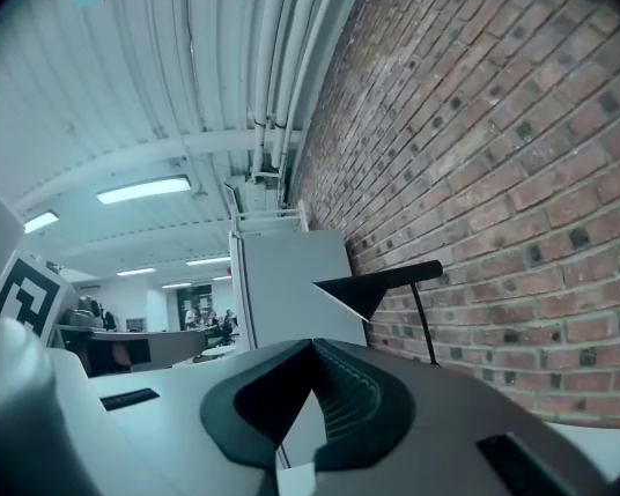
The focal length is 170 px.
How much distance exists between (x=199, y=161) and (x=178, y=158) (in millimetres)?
245

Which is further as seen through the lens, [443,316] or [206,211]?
[206,211]

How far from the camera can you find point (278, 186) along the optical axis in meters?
1.965

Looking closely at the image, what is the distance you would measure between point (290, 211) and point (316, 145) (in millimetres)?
565

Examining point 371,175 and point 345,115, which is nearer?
point 371,175

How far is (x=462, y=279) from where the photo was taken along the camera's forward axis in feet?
1.207

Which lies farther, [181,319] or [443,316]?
[181,319]

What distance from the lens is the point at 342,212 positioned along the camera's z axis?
975 millimetres

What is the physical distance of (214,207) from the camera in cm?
265.1

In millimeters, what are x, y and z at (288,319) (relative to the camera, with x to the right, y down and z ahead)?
(-88, 291, 679)

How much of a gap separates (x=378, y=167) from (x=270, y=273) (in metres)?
0.626

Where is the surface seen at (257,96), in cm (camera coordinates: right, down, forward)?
(-37.1, -104.2, 96.9)

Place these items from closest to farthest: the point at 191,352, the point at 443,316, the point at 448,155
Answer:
1. the point at 191,352
2. the point at 448,155
3. the point at 443,316

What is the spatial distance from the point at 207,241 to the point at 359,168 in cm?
356.2

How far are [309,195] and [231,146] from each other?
3.076 ft

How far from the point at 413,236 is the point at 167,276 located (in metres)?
5.077

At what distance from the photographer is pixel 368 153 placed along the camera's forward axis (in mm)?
685

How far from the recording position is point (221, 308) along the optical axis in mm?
4186

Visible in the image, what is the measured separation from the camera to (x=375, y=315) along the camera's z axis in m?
0.756

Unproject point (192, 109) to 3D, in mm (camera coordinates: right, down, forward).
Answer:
(-1066, -1247, 1176)

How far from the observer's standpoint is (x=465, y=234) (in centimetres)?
35.3

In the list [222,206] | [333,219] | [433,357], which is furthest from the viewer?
[222,206]

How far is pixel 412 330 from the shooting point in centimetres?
54.2
